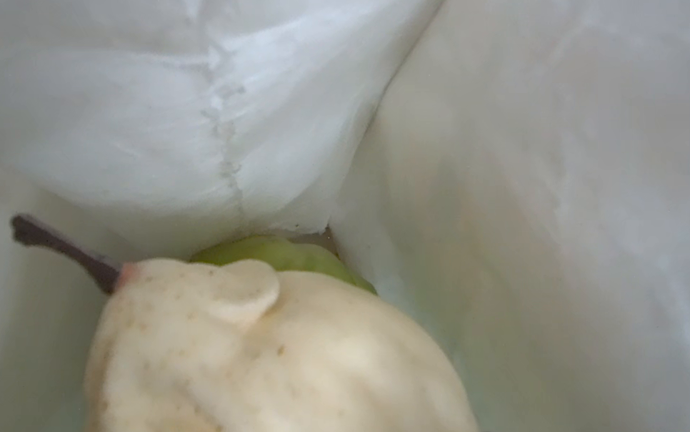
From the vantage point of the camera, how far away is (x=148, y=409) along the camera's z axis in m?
0.066

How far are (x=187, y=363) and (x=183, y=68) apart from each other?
4.0 cm

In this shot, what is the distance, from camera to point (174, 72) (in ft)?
0.218

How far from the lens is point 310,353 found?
0.073 m

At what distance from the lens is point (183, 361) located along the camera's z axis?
6.8cm

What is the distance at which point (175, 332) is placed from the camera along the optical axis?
0.070 metres

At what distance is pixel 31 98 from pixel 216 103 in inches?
1.09

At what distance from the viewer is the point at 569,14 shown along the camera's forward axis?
6.8 centimetres

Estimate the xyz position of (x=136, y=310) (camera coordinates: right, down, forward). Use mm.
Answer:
(-33, 14, 71)

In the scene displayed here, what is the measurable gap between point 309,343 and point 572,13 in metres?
0.057

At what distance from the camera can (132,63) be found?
0.063 metres

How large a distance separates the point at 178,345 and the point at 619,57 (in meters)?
0.071

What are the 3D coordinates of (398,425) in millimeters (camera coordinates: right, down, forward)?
(8, 30, 75)

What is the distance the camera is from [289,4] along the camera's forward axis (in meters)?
0.064

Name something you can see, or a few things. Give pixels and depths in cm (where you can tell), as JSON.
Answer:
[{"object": "green cabbage", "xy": [276, 257]}, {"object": "pale knobbly pear", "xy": [267, 394], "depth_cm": 6.8}]
